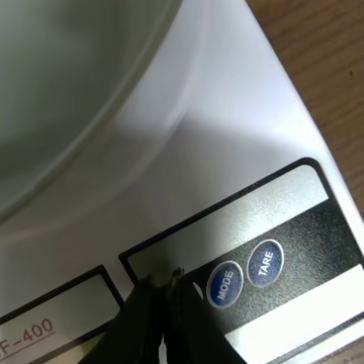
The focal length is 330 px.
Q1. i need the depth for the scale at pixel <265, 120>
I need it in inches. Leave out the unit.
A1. 4.1

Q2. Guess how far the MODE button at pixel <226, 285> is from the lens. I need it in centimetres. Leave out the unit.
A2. 10.5

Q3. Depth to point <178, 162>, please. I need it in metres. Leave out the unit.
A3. 0.102

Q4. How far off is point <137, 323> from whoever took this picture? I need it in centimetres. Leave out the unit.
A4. 6.7

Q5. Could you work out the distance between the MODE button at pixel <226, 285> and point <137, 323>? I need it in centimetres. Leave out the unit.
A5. 4.4

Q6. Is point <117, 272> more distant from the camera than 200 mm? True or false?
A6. false

